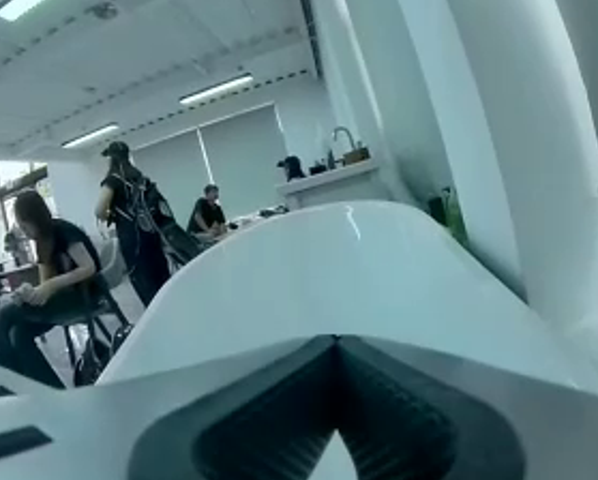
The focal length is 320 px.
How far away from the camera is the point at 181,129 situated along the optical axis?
4419mm

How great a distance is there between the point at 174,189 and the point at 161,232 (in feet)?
8.386

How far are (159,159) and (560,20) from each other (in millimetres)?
4985

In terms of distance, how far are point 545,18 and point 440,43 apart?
16.7 cm

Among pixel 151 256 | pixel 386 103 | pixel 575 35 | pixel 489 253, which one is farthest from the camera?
pixel 151 256

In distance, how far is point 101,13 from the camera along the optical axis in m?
1.901

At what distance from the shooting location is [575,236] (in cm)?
38.2

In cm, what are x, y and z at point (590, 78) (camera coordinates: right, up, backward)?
(38.6, 20.0, -29.0)

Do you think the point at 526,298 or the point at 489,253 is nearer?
the point at 526,298

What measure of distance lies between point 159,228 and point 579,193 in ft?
8.085

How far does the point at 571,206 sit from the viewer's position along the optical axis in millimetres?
373

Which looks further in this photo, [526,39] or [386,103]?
[386,103]

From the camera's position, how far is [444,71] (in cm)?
43.5

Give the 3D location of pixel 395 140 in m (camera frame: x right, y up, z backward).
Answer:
(0.535, 0.547, -1.684)

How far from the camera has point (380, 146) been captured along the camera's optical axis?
1.996 m

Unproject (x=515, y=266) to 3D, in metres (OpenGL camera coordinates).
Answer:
(0.311, -0.050, -0.415)

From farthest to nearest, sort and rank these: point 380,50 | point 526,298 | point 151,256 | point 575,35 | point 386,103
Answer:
point 151,256
point 386,103
point 380,50
point 526,298
point 575,35

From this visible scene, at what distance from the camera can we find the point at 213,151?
173.95 inches

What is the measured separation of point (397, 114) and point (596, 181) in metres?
1.230

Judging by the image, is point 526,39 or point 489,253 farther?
point 489,253

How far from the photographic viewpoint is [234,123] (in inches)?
168.26

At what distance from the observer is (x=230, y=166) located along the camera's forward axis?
4453mm

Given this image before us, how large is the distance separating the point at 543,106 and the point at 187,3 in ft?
10.564
